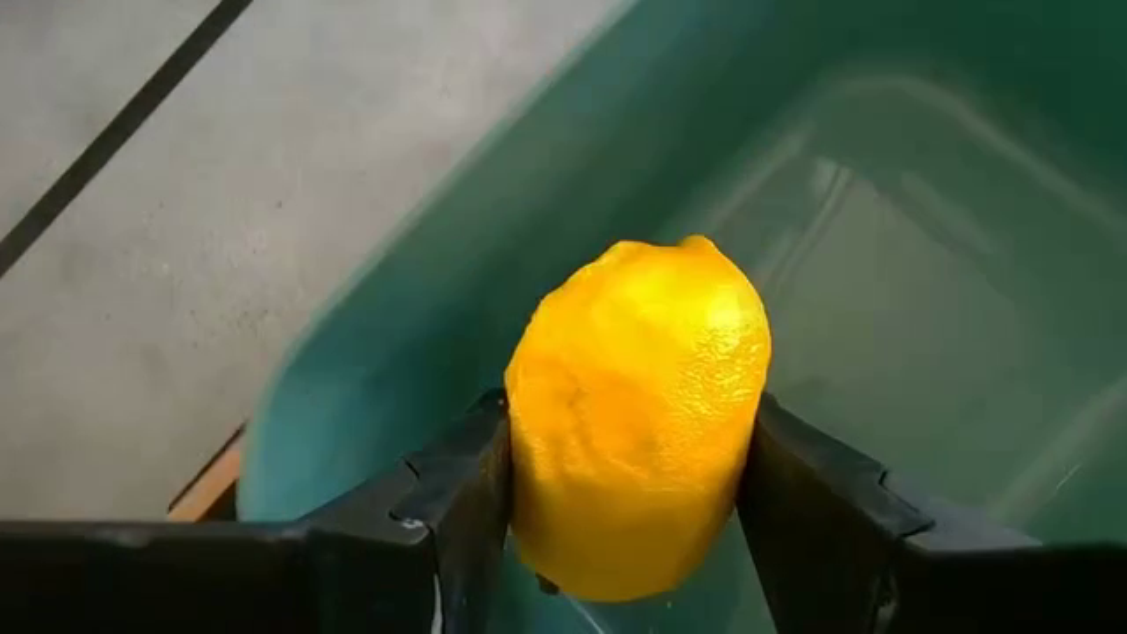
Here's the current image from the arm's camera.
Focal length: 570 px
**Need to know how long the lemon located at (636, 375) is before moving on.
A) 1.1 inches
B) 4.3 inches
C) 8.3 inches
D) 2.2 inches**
D

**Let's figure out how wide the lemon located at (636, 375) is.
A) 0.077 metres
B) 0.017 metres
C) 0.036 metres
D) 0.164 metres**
C

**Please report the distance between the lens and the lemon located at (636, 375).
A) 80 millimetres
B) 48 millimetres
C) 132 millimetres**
A

